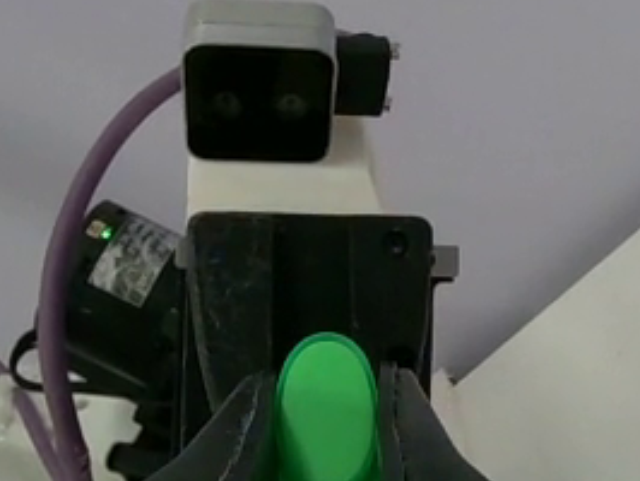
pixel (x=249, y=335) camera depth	9.2 inches.
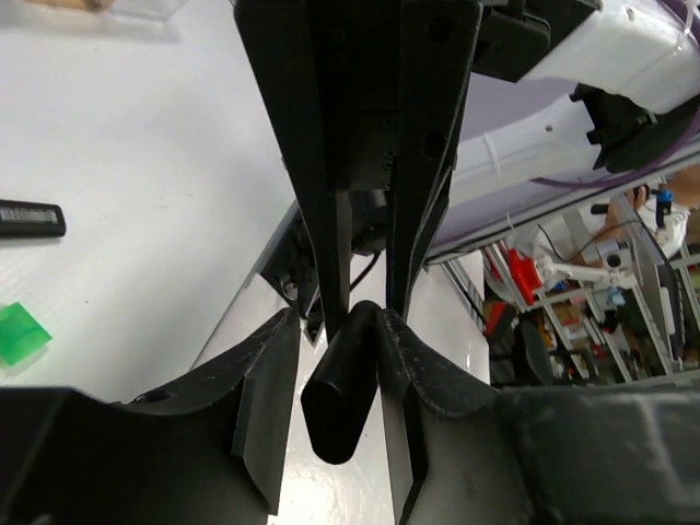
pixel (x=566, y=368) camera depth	166.3 inches.
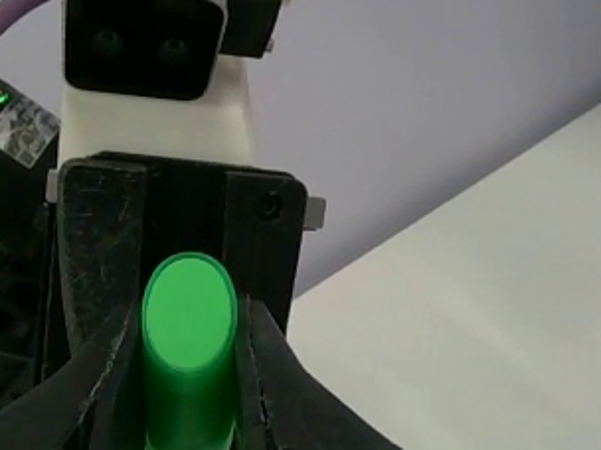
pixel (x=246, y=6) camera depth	7.8 inches.
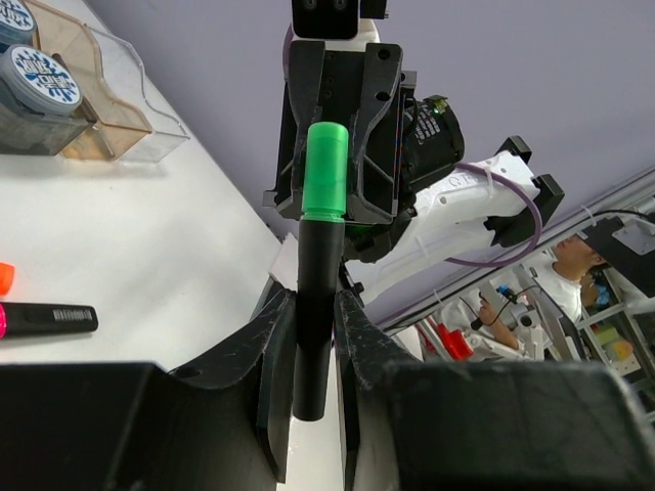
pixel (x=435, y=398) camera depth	1.3 inches.
